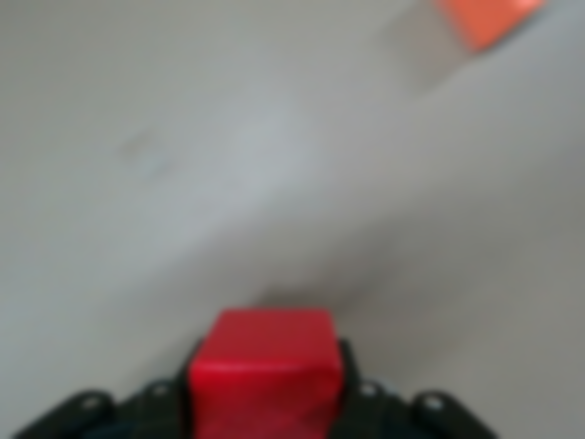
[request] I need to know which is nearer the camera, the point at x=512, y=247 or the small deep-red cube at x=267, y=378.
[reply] small deep-red cube at x=267, y=378
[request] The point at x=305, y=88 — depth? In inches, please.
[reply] 8.8
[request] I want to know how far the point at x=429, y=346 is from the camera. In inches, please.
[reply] 9.0
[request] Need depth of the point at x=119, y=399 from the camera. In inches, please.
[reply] 8.5
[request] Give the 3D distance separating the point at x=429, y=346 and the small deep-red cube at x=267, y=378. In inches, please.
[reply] 6.3
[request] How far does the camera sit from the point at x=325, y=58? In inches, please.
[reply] 8.9
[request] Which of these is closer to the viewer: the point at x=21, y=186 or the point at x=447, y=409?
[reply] point at x=447, y=409
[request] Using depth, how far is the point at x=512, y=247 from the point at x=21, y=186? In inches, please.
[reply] 12.4
